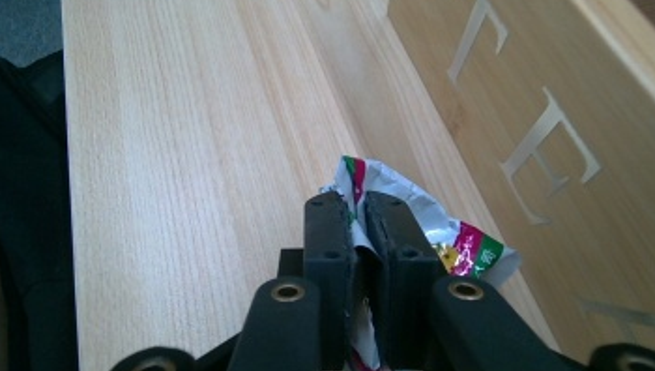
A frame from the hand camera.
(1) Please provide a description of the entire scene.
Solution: A black gripper holds a crumpled, shiny wrapper with white, pink and green areas above a light wooden surface. To the right stands a wooden panel bearing large pale letters, and dark material is visible along the left edge.
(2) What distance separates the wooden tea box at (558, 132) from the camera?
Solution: Looking through the camera, the wooden tea box at (558, 132) is about 112 millimeters away.
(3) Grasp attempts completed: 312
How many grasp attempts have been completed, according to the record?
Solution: A total of 312 grasp attempts have been completed.
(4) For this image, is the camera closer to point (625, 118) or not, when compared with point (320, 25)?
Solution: Yes
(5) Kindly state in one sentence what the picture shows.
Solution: The picture shows a black gripper grasping a crinkled, colourful wrapper beside a wooden panel with large lettering.
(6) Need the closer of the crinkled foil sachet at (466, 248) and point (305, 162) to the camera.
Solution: The crinkled foil sachet at (466, 248) and point (305, 162) differ in depth, and the closer of them is the crinkled foil sachet at (466, 248).
